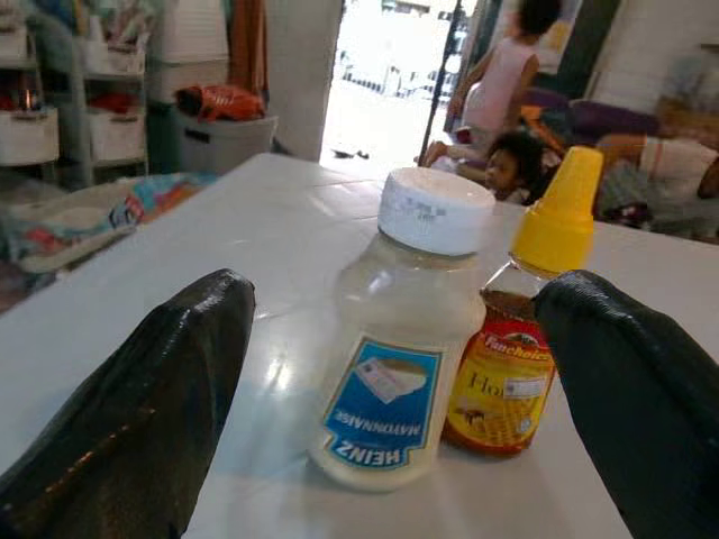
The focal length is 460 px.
From the lens, pixel column 503, row 402 is about 223 mm away.
Straight-line distance, the Heinz mayonnaise bottle at pixel column 406, row 336 to pixel column 484, row 435: 92 mm.
The actual distance between pixel column 413, row 186 and pixel column 370, row 259 is close to 37 mm.
Measured from the camera, the closer of the Heinz mayonnaise bottle at pixel column 406, row 336 and pixel column 142, row 255 is the Heinz mayonnaise bottle at pixel column 406, row 336.
Of pixel column 484, row 435 and pixel column 75, row 21, the shallower in depth is pixel column 484, row 435.
Relative to the camera, pixel column 413, row 186 sits at a depth of 166 mm.
Straight-line distance, pixel column 142, row 255 to pixel column 503, row 402: 302 mm.
